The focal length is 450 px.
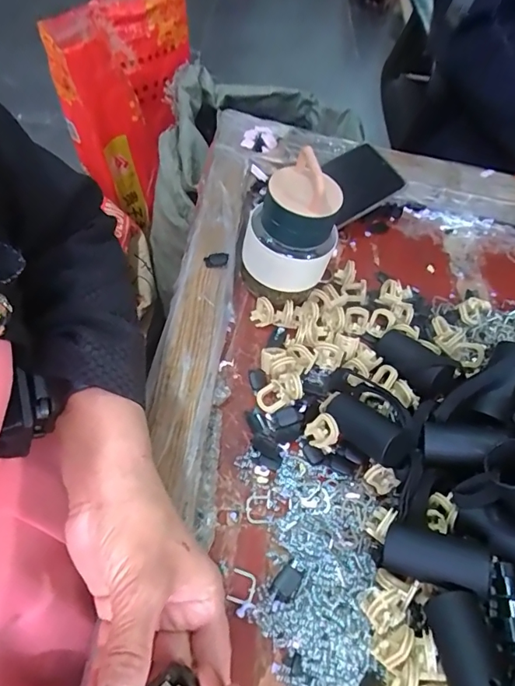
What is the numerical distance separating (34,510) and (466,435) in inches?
11.43

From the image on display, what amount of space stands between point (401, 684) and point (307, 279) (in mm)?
284

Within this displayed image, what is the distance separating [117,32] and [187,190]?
0.406m

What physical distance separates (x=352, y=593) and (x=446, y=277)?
34.1 cm

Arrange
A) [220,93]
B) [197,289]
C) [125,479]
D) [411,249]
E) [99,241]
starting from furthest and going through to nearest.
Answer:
[220,93] → [411,249] → [197,289] → [99,241] → [125,479]

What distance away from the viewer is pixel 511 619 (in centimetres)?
26.1

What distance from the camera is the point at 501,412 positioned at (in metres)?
0.333

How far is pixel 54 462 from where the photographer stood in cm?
28.5

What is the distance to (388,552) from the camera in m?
0.293

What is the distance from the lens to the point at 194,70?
2.805 ft

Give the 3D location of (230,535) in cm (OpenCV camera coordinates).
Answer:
(-1.8, 13.3, 31.3)

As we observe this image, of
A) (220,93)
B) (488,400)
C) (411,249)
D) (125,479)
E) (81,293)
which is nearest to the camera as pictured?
(125,479)

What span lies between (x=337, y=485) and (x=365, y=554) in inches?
1.96

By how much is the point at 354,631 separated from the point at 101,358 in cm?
22.1

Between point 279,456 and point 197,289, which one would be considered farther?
point 197,289

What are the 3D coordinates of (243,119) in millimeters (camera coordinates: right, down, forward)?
(-18, -284, 576)

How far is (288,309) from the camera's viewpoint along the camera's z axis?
413mm

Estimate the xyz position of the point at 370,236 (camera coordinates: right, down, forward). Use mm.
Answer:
(127, -120, 511)

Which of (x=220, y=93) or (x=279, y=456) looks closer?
(x=279, y=456)

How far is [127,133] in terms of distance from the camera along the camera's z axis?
90.7 cm

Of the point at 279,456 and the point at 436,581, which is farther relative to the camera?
the point at 279,456

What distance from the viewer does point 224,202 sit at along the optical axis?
470 mm

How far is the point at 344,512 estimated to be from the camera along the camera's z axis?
32.7 centimetres
